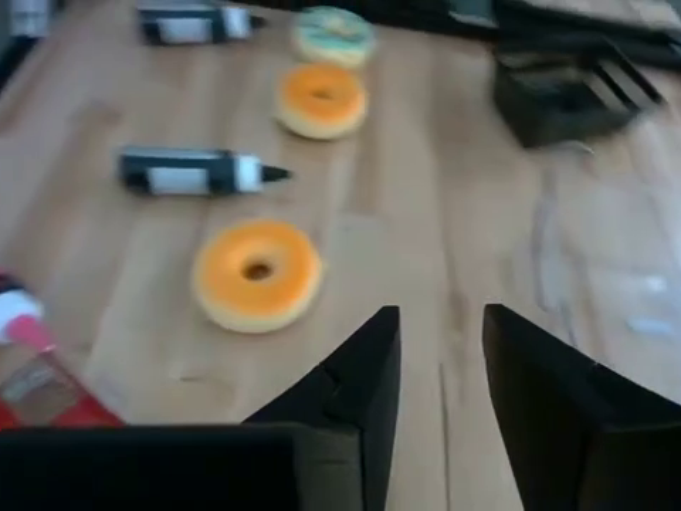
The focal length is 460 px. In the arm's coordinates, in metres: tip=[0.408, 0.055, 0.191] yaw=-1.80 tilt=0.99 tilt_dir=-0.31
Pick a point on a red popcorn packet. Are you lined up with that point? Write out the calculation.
Red popcorn packet: pixel (43, 398)
Where the gripper would land if it went straight down: (383, 483)
Gap right in the picture ≈ -0.188 m
Gap up in the picture ≈ 0.031 m
Picture right, in the arm's axes = (cos(yaw), sin(yaw)) = (cos(-1.80), sin(-1.80)) = (-0.227, -0.974)
Picture up, in the arm's axes = (-sin(yaw), cos(yaw)) = (0.974, -0.227)
Move = gap right × picture right + gap up × picture up = -0.188 × (-0.227, -0.974) + 0.031 × (0.974, -0.227) = (0.073, 0.176) m
New position = tip + move = (0.408, 0.055) + (0.073, 0.176) = (0.481, 0.231) m
Distance to move = √(0.073² + 0.176²) = 0.191 m
Lined up (within 0.02 m)? 0.191 ≥ 0.02, so no
